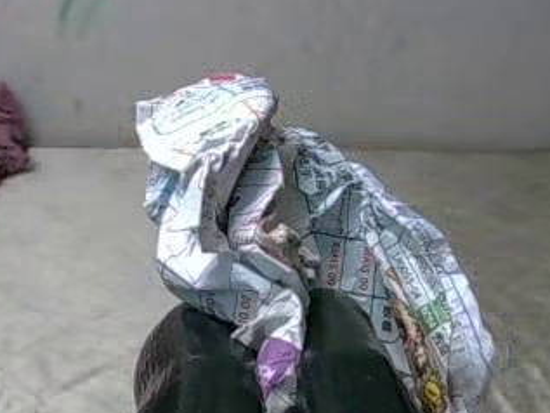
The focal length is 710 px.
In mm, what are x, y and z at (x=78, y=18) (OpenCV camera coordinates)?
(-360, -342, 1300)

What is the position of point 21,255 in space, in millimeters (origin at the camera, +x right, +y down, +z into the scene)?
(-353, 69, 951)

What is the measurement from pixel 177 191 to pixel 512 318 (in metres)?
0.84

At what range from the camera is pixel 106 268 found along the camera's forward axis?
93.0 cm

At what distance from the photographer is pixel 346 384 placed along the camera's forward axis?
6.9 centimetres

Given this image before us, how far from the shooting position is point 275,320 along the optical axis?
80mm

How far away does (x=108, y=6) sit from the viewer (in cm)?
129.7

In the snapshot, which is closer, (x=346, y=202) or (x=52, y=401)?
(x=346, y=202)

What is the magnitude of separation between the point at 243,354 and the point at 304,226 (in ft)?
0.15

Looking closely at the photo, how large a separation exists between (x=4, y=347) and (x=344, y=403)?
77.1 cm

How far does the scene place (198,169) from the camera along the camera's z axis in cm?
9.3

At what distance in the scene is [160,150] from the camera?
9.9cm

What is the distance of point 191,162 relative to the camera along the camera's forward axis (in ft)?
0.31

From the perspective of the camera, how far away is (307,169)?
4.68 inches

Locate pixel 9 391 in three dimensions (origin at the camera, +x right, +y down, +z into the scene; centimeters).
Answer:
(-27.4, 19.1, 68.9)

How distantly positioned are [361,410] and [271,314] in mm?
18

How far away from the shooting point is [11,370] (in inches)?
28.44

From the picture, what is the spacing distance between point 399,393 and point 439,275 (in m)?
0.06

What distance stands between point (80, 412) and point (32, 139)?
0.83 meters
